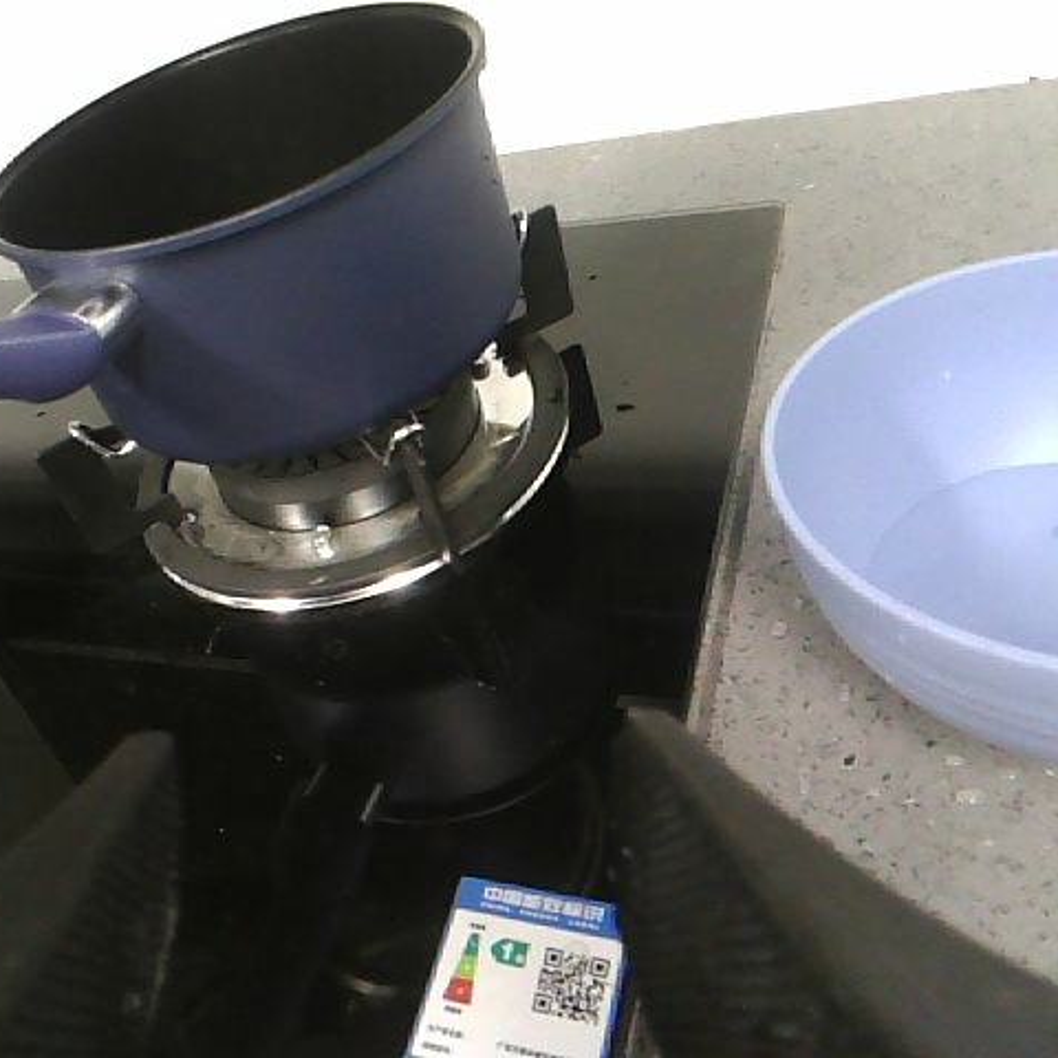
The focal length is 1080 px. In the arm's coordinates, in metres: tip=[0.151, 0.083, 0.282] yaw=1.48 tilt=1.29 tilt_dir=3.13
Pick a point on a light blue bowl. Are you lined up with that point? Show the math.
Light blue bowl: pixel (931, 430)
Spot straight below the gripper: below the image
Offset right in the image ≈ 0.125 m
Offset up in the image ≈ 0.175 m
Image right, in the arm's axes = (cos(yaw), sin(yaw)) = (cos(1.48), sin(1.48)) = (0.091, 0.996)
Image up, in the arm's axes = (-sin(yaw), cos(yaw)) = (-0.996, 0.091)
Move = offset right * image right + offset up * image up = 0.125 * (0.091, 0.996) + 0.175 * (-0.996, 0.091) = (-0.163, 0.140) m
New position = tip + move = (0.151, 0.083) + (-0.163, 0.140) = (-0.012, 0.223) m
Distance to move = sqrt((-0.163)^2 + 0.140^2) = 0.215 m
Lined up (within 0.02 m)? 0.215 >= 0.02, so no
